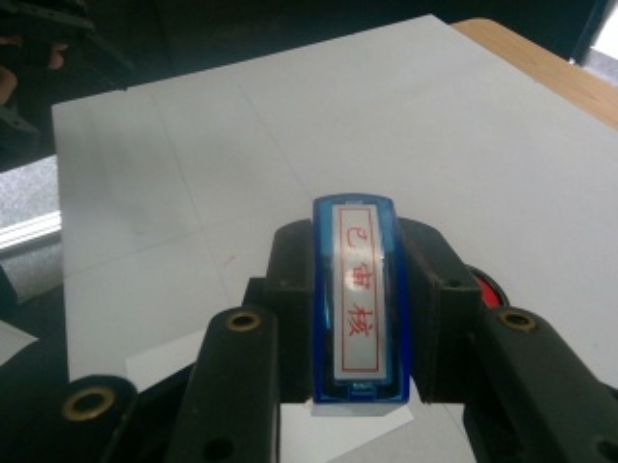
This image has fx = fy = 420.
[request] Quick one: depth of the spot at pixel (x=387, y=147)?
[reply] 39.4 cm.
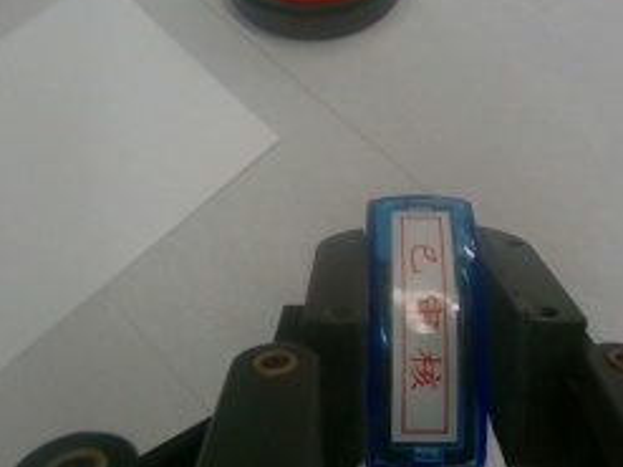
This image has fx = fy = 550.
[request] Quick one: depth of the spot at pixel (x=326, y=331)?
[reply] 7.4 cm.
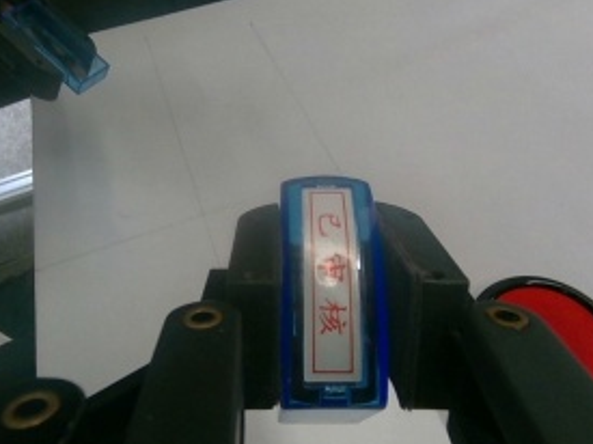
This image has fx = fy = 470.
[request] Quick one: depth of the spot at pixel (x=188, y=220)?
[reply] 29.3 cm.
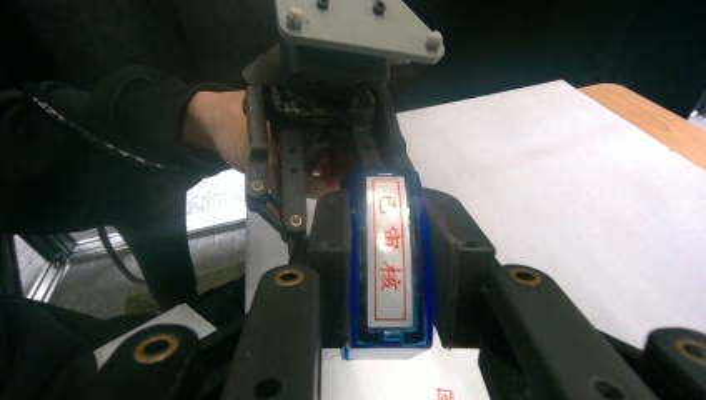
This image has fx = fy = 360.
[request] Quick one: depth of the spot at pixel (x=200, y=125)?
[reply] 23.8 cm.
